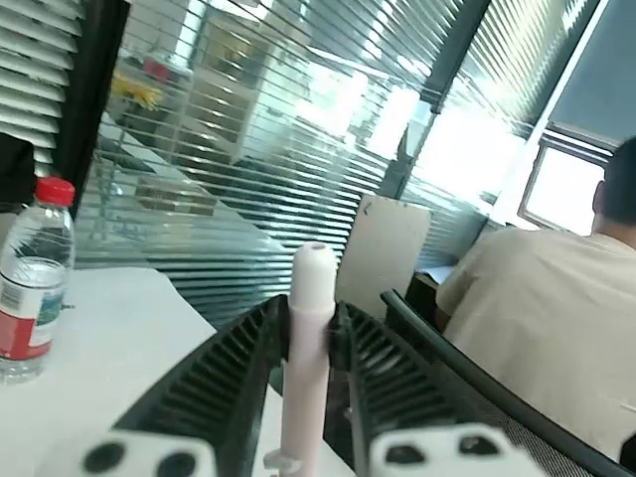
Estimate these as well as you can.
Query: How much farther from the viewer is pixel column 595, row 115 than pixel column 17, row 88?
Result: by 1106mm
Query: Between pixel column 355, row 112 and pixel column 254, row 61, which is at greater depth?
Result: Pixel column 355, row 112 sits farther back.
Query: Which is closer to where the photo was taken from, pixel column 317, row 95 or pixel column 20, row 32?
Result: Pixel column 20, row 32 is the nearer one.
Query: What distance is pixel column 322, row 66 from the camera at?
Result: Close to 927mm.
